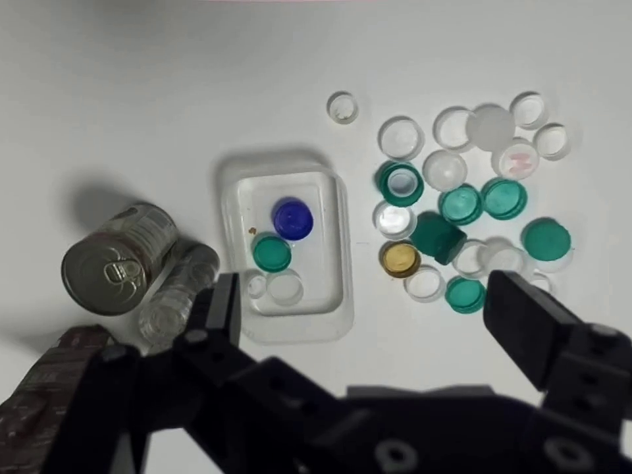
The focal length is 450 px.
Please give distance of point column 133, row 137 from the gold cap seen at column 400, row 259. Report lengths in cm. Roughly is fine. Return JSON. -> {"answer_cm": 30}
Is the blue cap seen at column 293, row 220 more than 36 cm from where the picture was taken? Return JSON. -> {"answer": true}
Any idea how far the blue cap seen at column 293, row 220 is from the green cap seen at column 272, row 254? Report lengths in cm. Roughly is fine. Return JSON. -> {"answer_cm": 4}
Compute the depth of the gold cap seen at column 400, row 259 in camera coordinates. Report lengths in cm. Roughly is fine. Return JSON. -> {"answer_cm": 48}
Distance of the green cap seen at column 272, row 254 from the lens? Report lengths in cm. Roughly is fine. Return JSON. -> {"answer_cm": 47}
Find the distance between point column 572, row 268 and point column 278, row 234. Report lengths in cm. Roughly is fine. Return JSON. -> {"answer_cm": 31}
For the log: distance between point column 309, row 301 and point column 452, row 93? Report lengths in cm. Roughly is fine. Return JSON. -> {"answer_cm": 25}
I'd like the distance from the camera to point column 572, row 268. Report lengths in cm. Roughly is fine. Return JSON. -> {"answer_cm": 49}
